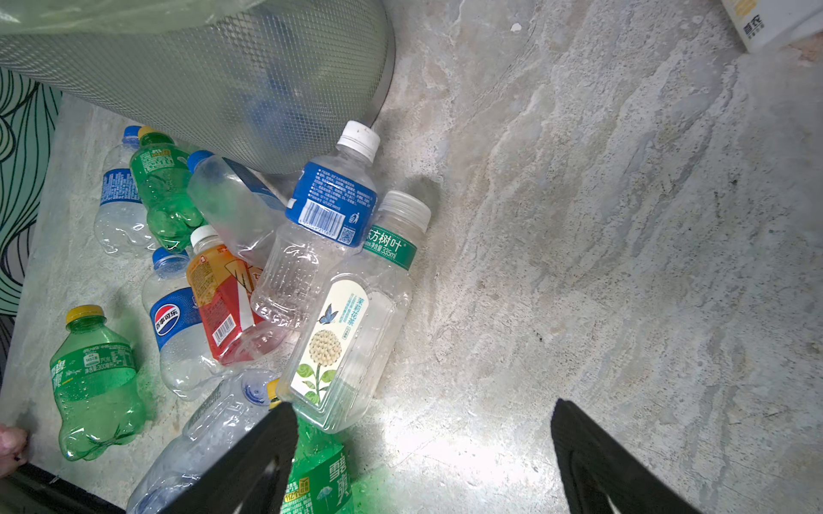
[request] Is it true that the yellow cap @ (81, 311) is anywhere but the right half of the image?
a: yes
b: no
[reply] a: yes
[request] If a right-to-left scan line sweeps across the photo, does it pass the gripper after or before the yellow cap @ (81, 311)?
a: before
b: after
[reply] a: before
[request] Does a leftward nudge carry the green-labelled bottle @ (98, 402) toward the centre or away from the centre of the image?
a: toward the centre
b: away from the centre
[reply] b: away from the centre
